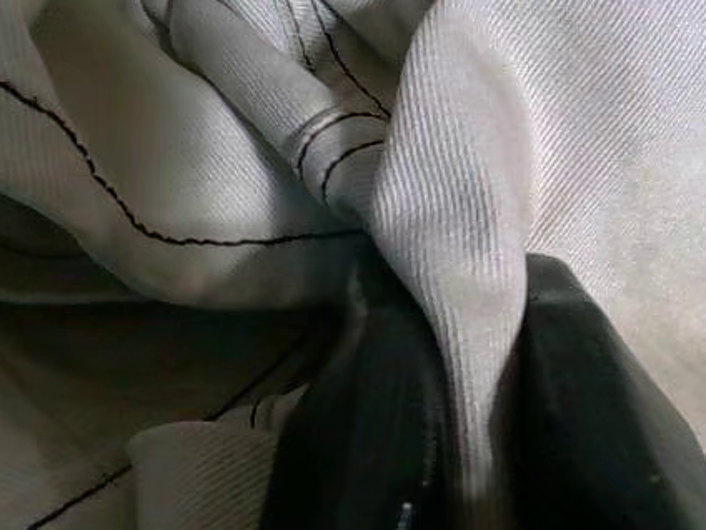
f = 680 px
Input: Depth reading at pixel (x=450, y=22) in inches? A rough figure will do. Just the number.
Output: 3
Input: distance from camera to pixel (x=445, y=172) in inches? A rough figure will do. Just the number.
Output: 3
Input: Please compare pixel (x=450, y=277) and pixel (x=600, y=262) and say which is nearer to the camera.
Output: pixel (x=450, y=277)
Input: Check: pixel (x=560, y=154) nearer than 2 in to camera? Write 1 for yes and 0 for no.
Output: 0
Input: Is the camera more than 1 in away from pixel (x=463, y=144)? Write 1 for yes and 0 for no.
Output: 1
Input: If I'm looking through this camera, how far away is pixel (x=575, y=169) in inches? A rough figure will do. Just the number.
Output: 4
